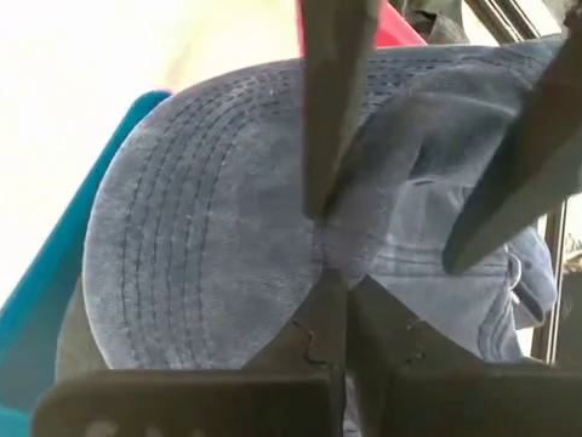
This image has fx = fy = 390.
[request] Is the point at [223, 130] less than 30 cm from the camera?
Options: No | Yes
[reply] Yes
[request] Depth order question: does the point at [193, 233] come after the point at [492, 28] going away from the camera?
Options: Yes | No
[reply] No
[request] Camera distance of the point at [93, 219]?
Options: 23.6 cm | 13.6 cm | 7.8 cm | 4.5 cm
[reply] 13.6 cm
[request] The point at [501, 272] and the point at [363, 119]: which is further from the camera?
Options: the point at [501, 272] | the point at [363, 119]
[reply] the point at [501, 272]
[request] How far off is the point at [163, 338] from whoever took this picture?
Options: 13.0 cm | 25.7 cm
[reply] 13.0 cm
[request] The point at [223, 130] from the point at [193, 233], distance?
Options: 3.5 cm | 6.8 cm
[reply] 3.5 cm
